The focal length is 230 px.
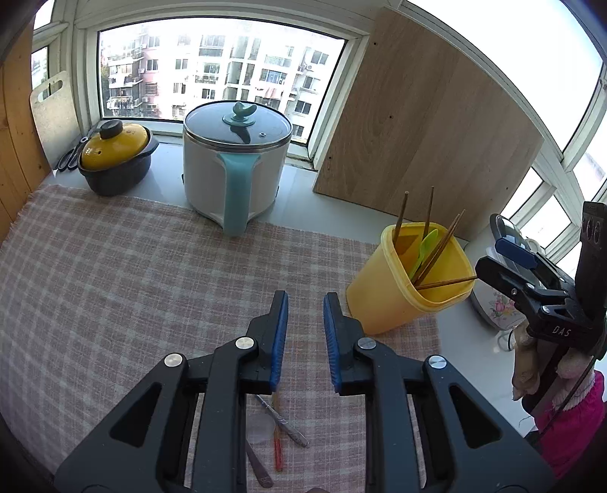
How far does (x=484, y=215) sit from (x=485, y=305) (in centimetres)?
28.1

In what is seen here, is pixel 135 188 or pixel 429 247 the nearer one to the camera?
pixel 429 247

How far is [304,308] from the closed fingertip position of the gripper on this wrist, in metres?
0.203

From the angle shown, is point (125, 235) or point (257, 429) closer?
point (257, 429)

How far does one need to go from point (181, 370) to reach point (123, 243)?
13.25 inches

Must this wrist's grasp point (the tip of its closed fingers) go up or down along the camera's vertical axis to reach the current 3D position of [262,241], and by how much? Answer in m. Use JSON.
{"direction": "up", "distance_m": 0.032}

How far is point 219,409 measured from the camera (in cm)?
4.7

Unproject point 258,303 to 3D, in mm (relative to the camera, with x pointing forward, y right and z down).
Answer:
(308, -63, 88)

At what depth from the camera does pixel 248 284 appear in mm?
320

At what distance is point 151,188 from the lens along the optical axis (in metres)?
0.370

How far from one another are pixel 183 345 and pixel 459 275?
0.384 metres

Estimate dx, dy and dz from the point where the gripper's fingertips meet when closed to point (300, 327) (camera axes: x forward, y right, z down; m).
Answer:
(0.174, -0.005, 0.085)

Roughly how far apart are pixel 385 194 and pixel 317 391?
0.412m

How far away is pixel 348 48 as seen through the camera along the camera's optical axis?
34.4 cm

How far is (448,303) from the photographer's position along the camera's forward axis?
0.217 meters

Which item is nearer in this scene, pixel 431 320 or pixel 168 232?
pixel 168 232

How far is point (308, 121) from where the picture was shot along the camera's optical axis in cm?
51.0

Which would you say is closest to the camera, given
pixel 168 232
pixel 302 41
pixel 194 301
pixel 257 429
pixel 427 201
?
pixel 257 429

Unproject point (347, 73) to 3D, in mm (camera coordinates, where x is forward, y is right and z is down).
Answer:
(373, 85, -330)

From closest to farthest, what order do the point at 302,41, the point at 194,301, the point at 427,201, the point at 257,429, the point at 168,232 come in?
the point at 257,429
the point at 194,301
the point at 168,232
the point at 302,41
the point at 427,201

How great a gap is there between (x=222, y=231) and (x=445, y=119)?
1.558 feet

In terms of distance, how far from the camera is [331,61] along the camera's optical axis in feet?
1.276

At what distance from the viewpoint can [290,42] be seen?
357 millimetres

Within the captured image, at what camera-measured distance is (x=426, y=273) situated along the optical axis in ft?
1.013

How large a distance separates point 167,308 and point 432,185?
0.559m

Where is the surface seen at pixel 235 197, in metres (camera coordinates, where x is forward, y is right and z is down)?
(0.273, -0.083, -0.051)

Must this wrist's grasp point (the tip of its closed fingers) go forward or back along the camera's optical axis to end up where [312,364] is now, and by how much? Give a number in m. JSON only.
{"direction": "forward", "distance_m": 0.145}
